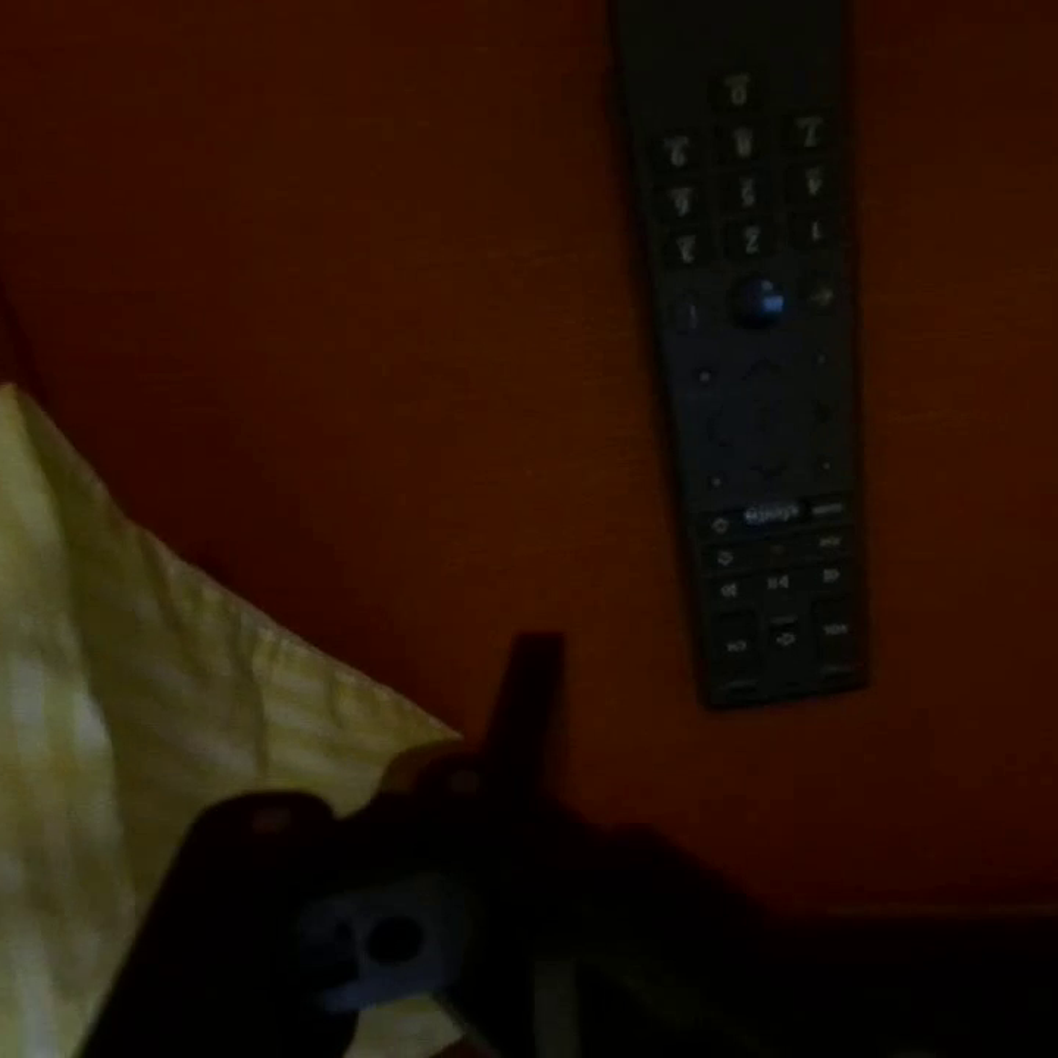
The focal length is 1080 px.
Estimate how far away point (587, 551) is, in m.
0.287
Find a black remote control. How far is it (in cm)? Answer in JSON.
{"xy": [733, 63], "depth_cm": 22.6}
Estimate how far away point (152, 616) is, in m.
0.198
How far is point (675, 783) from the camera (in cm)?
31.9
